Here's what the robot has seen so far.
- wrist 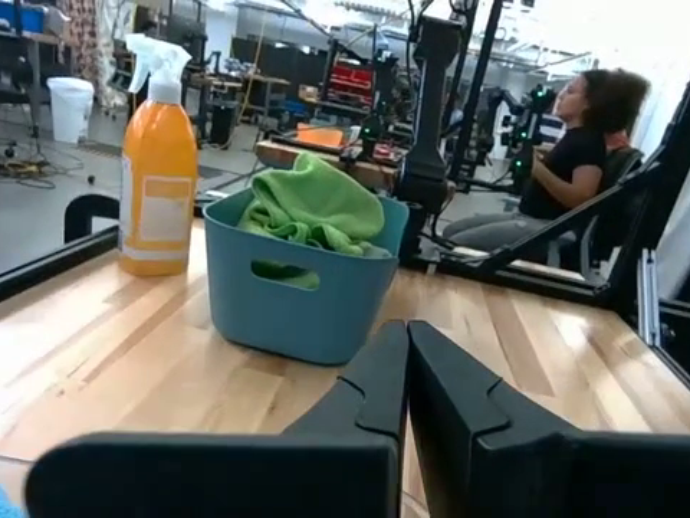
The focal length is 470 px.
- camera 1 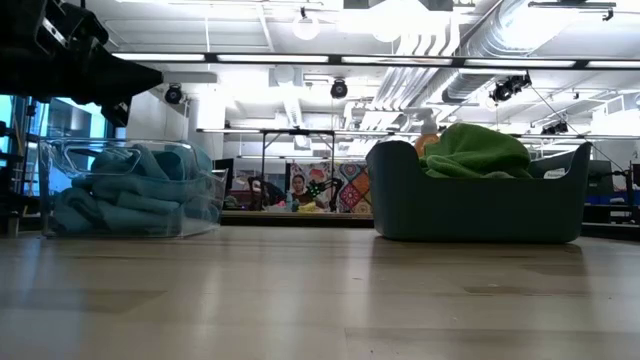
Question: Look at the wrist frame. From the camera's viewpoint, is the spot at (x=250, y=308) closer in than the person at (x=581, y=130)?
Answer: yes

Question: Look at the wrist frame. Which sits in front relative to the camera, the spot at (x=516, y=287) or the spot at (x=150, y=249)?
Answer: Should be the spot at (x=150, y=249).

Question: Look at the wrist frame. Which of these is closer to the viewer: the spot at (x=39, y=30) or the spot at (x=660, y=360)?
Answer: the spot at (x=660, y=360)

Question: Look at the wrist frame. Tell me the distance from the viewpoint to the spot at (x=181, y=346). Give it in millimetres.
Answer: 435 mm from the camera.

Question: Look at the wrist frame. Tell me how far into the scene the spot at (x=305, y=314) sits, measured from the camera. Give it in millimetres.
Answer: It's 410 mm away.

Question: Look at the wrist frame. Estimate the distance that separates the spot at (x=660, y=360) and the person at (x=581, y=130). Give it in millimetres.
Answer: 1787 mm or so.

